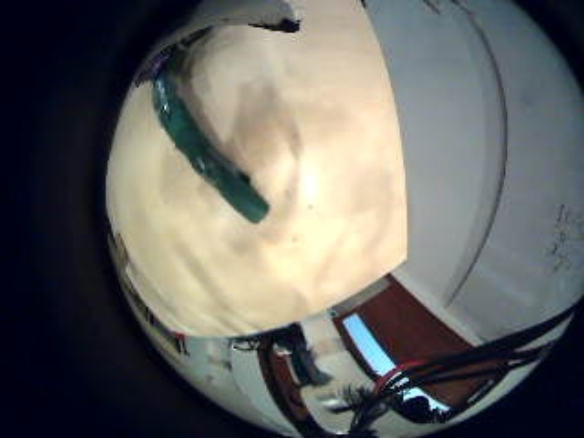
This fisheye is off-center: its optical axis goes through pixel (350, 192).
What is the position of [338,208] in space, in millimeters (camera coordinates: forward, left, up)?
(237, 21, -28)

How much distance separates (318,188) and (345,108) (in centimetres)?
13.5

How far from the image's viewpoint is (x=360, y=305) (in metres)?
1.415

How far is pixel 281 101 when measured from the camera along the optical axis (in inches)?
5.99

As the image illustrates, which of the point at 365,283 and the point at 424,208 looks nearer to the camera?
the point at 365,283

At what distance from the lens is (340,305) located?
1.413 meters

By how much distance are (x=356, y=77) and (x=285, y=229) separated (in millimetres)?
276

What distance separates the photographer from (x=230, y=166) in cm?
13.8

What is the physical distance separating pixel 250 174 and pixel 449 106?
0.739 m

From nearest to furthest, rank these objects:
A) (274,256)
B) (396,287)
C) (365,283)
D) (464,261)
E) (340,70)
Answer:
(340,70) → (274,256) → (365,283) → (464,261) → (396,287)

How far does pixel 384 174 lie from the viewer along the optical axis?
26.4cm

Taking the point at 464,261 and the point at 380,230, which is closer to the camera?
the point at 380,230

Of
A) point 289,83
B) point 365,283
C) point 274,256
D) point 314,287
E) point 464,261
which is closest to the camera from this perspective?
point 289,83

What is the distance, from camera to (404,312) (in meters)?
1.081

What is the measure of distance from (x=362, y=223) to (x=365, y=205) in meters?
0.039

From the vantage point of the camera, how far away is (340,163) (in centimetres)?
21.6

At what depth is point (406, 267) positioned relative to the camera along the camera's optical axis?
4.572 ft

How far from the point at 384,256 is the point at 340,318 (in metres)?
1.732

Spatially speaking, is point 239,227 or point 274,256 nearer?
point 239,227

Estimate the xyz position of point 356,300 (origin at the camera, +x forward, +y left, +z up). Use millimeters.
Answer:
(1441, -76, -1347)

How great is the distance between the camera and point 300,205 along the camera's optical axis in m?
0.204

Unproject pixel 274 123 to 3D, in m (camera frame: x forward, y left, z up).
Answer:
(0.157, 0.102, 0.094)

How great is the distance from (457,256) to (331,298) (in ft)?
2.967
